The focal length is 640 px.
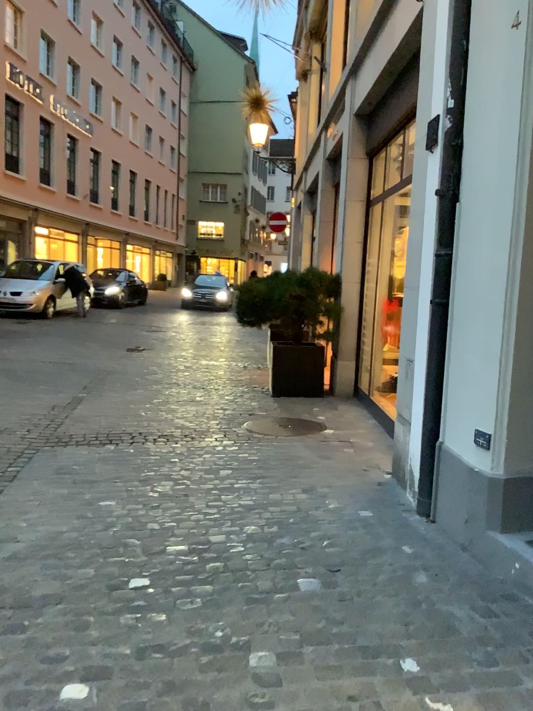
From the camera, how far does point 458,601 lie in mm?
2574

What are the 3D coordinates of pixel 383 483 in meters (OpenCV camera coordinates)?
(0.75, 0.83, 4.14)

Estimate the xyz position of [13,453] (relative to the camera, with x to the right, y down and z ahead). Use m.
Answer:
(-1.78, 0.69, 4.53)

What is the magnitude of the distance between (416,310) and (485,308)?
96cm

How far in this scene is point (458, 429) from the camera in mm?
3230

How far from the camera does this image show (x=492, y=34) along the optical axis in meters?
3.01

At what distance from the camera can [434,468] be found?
3447 mm

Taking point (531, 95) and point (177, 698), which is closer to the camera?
point (177, 698)

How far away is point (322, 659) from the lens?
217cm

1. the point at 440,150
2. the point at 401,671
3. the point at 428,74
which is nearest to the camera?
the point at 401,671

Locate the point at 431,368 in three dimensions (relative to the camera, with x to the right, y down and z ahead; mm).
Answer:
(937, 74, 3643)

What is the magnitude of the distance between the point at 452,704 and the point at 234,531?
1533 mm

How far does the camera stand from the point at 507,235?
2767 mm

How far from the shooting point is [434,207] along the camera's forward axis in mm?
3626

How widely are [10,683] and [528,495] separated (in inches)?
87.0

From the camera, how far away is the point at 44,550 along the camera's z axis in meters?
3.02

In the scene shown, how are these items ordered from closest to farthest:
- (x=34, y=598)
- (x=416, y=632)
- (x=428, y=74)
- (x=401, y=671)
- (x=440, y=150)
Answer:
1. (x=401, y=671)
2. (x=416, y=632)
3. (x=34, y=598)
4. (x=440, y=150)
5. (x=428, y=74)

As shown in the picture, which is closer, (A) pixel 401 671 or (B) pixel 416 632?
(A) pixel 401 671

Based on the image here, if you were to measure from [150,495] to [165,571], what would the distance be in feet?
3.40

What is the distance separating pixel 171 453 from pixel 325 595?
7.64 ft

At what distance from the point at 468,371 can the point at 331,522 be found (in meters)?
1.08

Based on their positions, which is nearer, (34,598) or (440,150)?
(34,598)

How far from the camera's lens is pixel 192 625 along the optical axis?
2.36m
